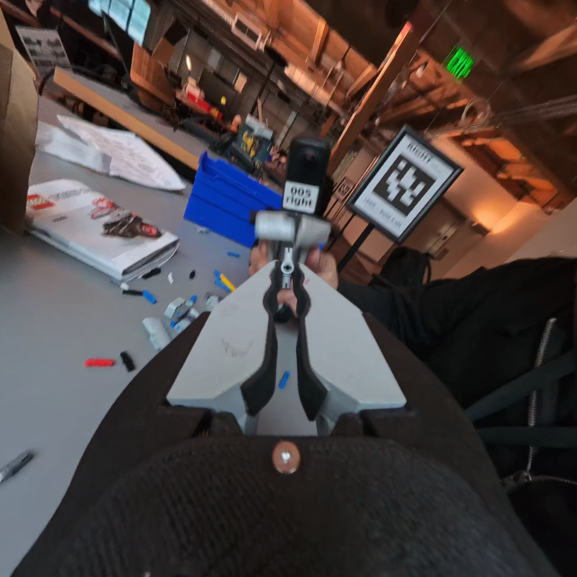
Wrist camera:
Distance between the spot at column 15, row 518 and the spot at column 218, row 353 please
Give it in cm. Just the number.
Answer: 12.5
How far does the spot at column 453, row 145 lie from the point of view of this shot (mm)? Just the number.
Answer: 4592
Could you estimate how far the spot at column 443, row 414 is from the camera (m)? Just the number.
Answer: 0.061
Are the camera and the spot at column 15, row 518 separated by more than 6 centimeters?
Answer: yes
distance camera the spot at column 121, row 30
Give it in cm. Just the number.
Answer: 69.8
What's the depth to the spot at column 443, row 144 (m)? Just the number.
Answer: 4.565
